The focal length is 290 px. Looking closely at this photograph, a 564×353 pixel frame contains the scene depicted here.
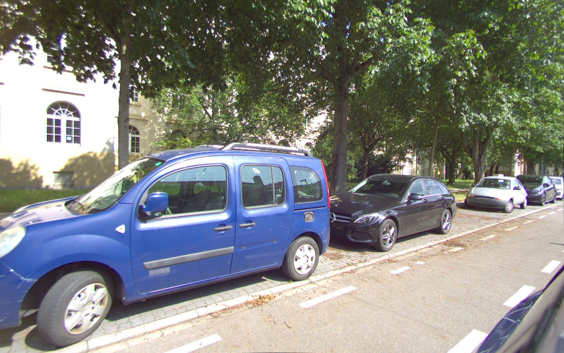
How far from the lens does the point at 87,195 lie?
11.1ft

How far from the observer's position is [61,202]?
338cm

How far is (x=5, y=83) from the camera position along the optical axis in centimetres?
1427

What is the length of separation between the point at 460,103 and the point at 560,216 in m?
5.58

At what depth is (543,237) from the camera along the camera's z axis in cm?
716

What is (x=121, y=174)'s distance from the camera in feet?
12.8

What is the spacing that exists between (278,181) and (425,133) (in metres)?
22.0

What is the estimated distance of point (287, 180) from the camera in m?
3.97

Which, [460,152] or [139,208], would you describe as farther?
[460,152]

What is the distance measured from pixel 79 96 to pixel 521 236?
65.9ft

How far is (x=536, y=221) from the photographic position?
965cm

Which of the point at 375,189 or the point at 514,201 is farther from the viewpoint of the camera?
the point at 514,201

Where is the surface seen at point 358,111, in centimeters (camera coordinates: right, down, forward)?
(453, -332, 1642)

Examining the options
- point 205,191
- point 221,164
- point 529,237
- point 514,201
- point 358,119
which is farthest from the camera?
point 358,119

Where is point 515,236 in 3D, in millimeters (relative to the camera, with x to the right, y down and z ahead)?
(5986, 1524, 7345)

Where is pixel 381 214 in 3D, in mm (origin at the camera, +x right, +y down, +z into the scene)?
(2014, 773, 5693)

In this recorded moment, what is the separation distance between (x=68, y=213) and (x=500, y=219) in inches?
470

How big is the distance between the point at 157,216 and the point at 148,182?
148cm

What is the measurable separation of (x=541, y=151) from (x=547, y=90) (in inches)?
700

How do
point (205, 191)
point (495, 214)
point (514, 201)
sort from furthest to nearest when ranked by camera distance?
1. point (514, 201)
2. point (495, 214)
3. point (205, 191)

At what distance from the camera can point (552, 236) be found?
23.9 ft

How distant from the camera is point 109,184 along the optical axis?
3791 millimetres

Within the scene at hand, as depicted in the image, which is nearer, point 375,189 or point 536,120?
point 375,189
